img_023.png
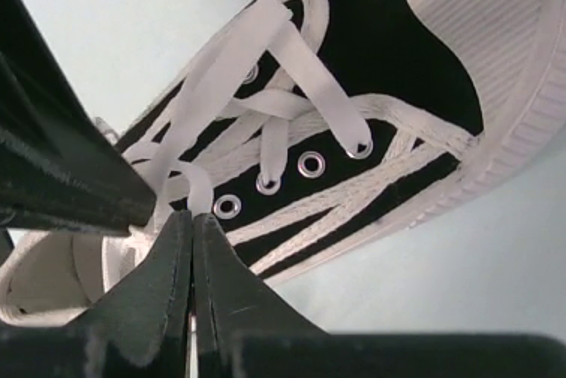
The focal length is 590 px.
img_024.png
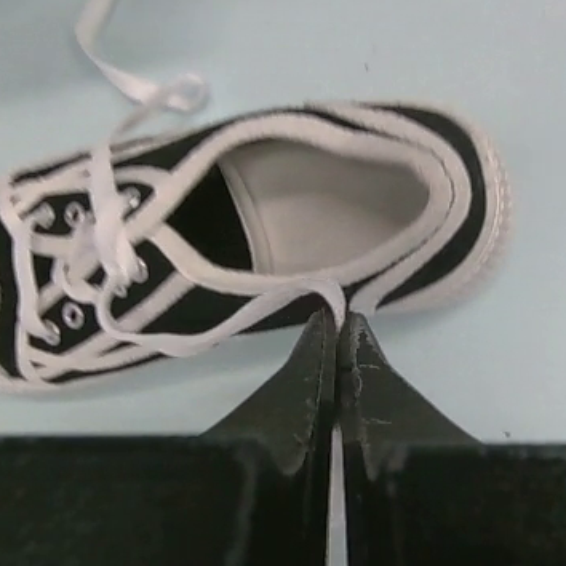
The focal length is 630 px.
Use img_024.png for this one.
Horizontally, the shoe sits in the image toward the left.
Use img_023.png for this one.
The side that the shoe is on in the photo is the right.
